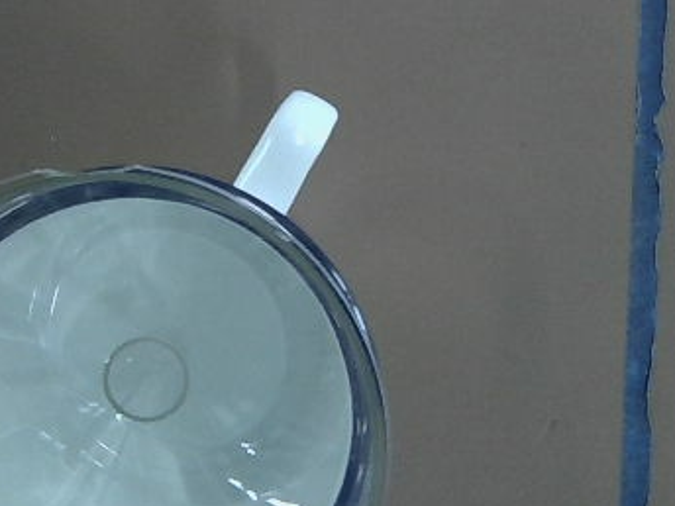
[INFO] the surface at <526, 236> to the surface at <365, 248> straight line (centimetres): 5.3
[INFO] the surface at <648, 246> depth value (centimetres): 30.3
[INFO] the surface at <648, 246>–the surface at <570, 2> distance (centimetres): 8.3
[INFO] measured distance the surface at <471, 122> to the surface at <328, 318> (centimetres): 11.6
